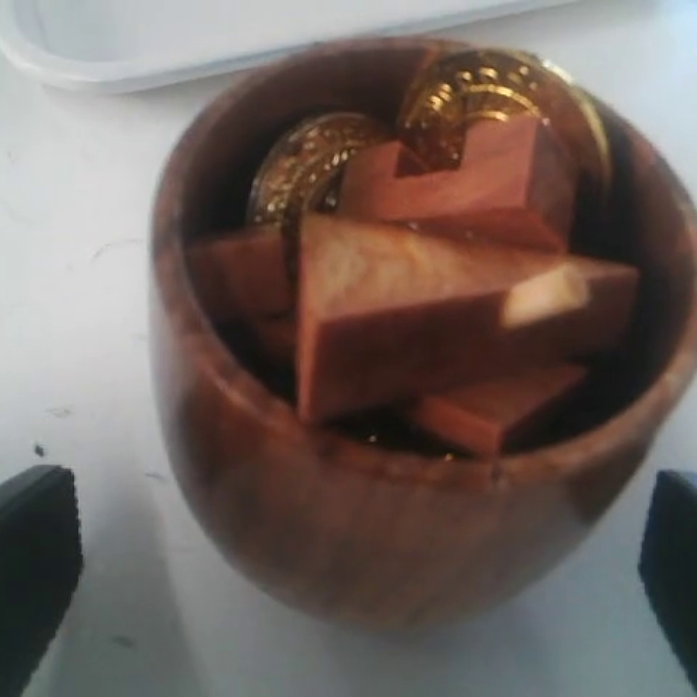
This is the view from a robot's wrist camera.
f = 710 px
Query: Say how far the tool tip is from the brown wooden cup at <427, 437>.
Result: 4.9 centimetres
